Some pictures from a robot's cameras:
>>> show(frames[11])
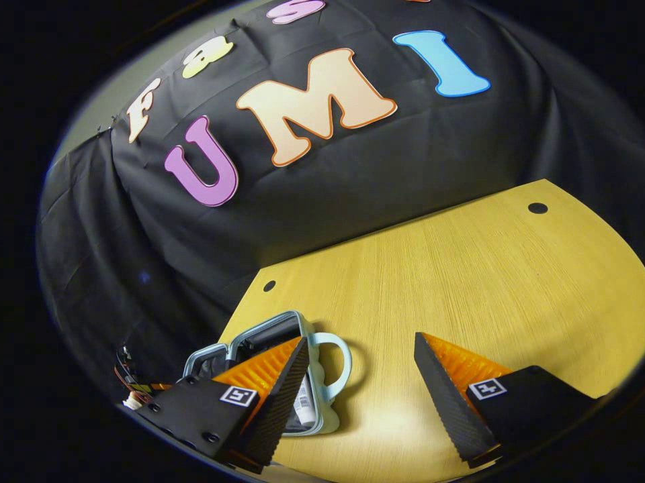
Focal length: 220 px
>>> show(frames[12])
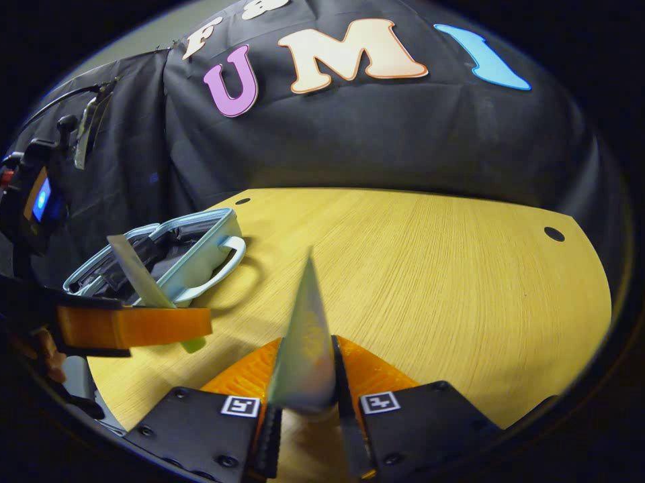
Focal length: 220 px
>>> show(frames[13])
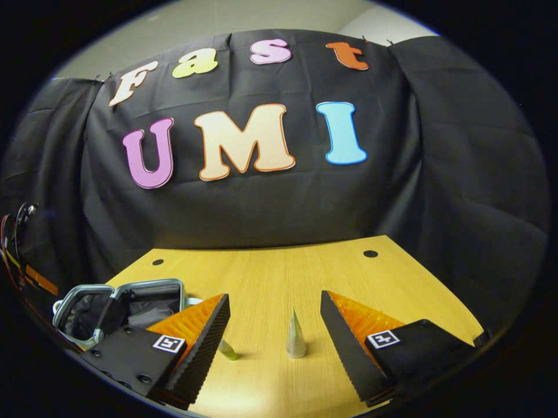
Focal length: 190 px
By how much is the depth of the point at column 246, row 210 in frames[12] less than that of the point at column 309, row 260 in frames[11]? 131 mm
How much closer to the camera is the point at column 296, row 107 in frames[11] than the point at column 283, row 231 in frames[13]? 270 mm
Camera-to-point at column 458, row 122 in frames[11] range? 385 mm
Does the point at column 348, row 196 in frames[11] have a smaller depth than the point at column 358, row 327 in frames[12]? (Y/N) N
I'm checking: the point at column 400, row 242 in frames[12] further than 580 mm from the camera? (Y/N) N
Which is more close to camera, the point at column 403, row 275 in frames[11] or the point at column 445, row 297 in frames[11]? the point at column 445, row 297 in frames[11]
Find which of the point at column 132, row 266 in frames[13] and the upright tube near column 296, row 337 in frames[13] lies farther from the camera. the point at column 132, row 266 in frames[13]
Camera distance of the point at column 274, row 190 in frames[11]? 597 mm
